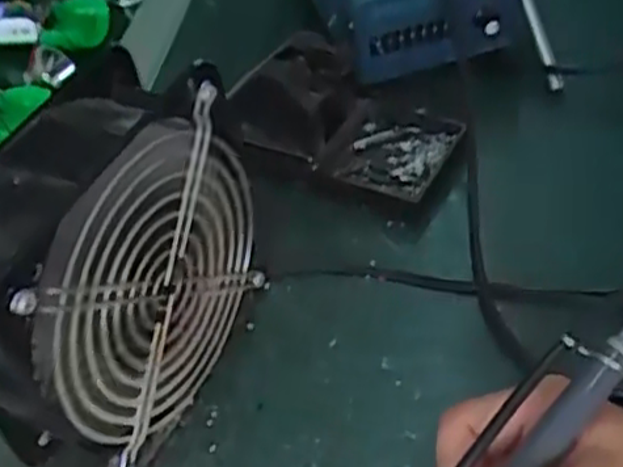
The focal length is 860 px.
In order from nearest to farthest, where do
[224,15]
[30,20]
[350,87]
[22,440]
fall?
[22,440]
[350,87]
[30,20]
[224,15]

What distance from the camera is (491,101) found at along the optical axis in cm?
46.0

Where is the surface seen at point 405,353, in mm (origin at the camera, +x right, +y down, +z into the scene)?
(46, 59, 416)

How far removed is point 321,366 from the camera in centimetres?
41.4

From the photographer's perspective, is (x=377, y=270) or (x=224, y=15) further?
(x=224, y=15)

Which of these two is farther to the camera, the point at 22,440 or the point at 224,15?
the point at 224,15

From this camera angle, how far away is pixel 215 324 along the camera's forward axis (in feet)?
1.330

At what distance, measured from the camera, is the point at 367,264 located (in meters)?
0.444

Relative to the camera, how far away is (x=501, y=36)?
0.454 meters

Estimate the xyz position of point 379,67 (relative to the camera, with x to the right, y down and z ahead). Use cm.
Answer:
(3.8, -9.2, 47.5)

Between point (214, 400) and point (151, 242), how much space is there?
0.100m

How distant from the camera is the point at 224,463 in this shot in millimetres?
381

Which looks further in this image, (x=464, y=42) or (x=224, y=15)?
(x=224, y=15)

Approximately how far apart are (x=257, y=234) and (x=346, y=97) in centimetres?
8.8

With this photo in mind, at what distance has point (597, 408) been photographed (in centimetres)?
29.7

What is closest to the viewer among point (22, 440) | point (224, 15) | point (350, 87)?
point (22, 440)

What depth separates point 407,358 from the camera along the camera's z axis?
16.31 inches

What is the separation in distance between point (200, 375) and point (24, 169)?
0.468ft

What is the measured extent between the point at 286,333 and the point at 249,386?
34mm

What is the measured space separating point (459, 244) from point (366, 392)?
9.2 cm

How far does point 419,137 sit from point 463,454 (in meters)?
0.212

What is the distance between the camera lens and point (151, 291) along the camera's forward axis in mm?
344

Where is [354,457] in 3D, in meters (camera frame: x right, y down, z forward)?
(0.019, 0.101, 0.382)
